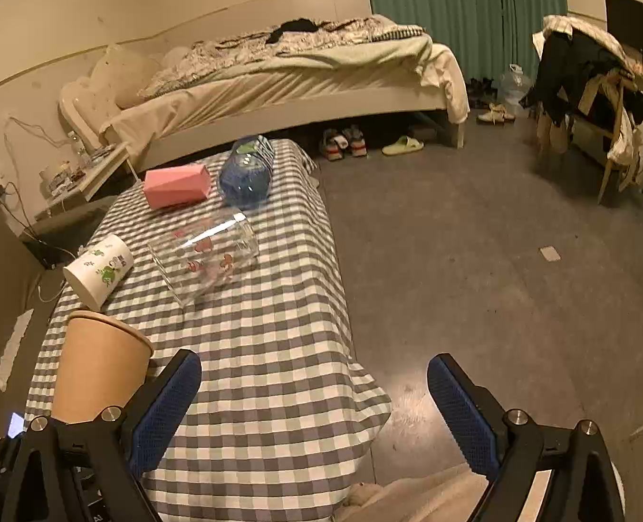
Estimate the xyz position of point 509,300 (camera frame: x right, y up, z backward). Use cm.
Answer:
(58.1, -11.6, -76.7)

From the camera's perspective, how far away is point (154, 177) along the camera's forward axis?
37.8 centimetres

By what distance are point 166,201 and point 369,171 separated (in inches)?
45.28

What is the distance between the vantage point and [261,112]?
4.136ft

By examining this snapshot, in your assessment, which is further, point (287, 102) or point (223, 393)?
point (287, 102)

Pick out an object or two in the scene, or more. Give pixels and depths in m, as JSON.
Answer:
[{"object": "cloth", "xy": [252, 380], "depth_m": 0.204}]

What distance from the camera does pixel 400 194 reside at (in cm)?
122.0

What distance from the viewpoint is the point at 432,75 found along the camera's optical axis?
117.5 centimetres

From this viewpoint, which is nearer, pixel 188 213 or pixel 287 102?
pixel 188 213

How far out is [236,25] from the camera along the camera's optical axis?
1.952 meters

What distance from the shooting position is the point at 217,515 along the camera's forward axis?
13.0cm

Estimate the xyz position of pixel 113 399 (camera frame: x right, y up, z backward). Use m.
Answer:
(-0.147, -0.096, -0.151)

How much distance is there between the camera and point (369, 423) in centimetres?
18.7

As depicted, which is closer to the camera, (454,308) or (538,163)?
(454,308)

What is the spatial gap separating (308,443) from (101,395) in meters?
0.149

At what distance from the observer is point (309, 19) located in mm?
1647

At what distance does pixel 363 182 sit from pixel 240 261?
114.0cm

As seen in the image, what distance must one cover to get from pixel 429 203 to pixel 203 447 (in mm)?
1180
